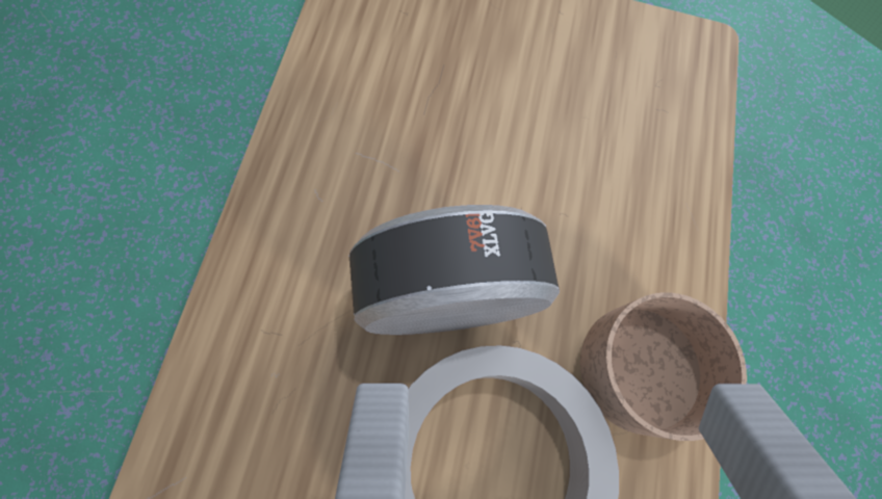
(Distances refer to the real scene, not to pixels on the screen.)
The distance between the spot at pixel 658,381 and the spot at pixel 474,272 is 13.7 centimeters.
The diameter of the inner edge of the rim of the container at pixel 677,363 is 6.0 centimeters.
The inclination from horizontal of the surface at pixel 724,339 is 89°.
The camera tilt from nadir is 18°.
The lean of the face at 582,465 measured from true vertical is 0°.
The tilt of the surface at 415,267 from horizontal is 23°.
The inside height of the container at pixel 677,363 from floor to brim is 3.1 centimeters.
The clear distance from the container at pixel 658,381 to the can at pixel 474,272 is 3.1 centimeters.
